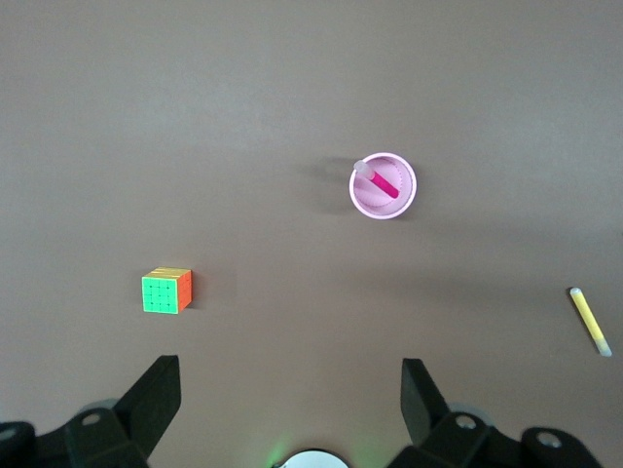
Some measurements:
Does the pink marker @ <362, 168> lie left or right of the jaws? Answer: Hmm, right.
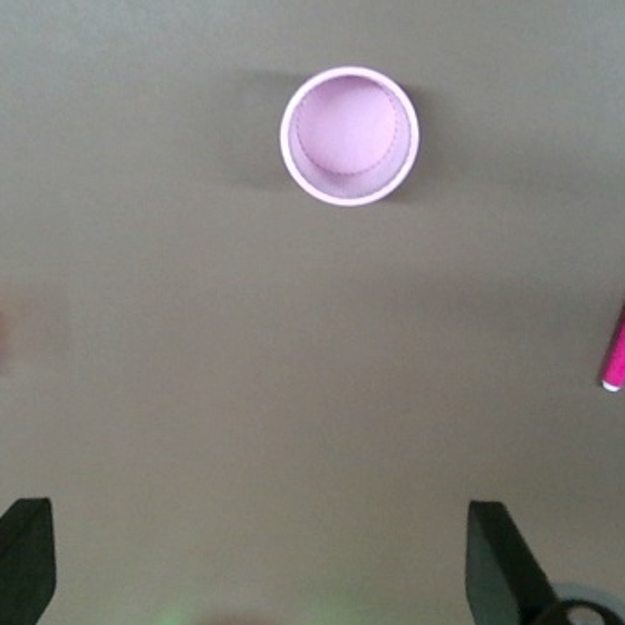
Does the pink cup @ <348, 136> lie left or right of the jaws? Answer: Hmm, right.
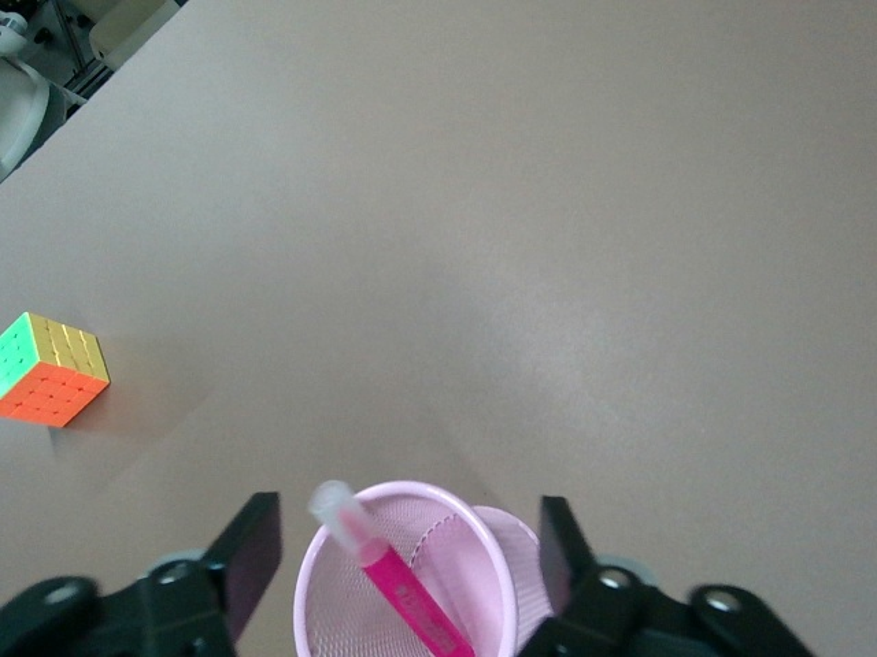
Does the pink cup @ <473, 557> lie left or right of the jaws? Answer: Hmm, right.
